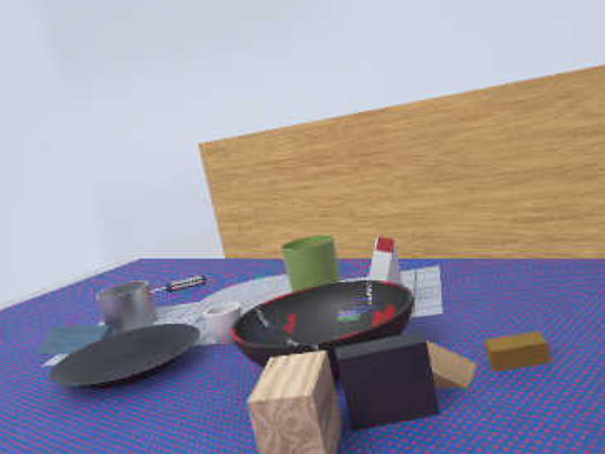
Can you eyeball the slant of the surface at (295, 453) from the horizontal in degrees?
90
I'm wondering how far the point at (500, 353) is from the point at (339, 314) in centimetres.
22.6
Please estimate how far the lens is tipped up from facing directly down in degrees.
80
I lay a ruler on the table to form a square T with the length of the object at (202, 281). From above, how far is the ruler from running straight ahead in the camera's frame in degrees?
5
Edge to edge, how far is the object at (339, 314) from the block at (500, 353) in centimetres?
7.6
